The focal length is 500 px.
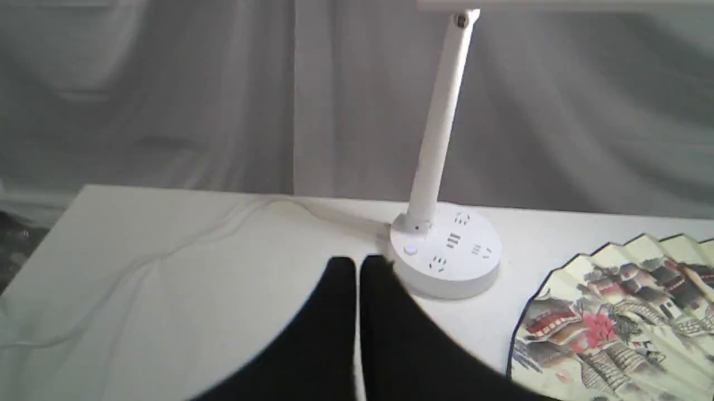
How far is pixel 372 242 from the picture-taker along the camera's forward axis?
0.69 m

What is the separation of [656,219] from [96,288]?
0.78m

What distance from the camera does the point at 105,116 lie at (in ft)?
5.29

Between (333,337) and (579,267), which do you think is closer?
(333,337)

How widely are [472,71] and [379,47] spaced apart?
1.008 ft

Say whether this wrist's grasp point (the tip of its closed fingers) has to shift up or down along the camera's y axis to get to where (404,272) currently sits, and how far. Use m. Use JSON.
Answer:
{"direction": "down", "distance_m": 0.097}

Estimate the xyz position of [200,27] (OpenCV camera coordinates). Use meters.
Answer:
(-0.417, -0.400, 1.399)

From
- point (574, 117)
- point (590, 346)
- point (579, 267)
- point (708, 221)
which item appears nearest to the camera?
point (590, 346)

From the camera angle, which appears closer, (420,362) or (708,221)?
(420,362)

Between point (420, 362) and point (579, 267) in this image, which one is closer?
point (420, 362)

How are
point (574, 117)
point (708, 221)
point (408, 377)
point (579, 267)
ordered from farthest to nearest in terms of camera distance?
1. point (574, 117)
2. point (708, 221)
3. point (579, 267)
4. point (408, 377)

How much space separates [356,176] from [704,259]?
3.371ft

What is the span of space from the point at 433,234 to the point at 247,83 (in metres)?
0.96

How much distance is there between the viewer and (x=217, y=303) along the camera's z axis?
59.8 centimetres

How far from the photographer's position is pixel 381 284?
0.10 metres

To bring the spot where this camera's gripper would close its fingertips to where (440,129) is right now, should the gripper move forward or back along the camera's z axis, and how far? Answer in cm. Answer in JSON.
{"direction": "forward", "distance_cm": 44.9}

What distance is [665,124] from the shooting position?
1.59m

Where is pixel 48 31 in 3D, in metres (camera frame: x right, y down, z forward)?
(-0.884, -0.409, 1.480)

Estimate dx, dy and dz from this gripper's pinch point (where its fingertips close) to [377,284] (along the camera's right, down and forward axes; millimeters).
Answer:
(3, -7, -22)

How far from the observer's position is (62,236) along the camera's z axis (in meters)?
0.68

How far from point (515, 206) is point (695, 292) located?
1.14 metres

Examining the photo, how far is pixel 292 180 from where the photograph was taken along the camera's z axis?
1.61 meters

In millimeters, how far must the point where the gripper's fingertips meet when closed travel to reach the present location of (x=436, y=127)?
465

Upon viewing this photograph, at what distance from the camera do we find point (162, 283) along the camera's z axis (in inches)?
24.46

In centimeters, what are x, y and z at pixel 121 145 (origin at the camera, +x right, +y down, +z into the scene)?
(-76.0, -8.7, 167.3)

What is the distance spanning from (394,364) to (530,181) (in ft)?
5.75

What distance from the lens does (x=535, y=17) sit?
145.1 centimetres
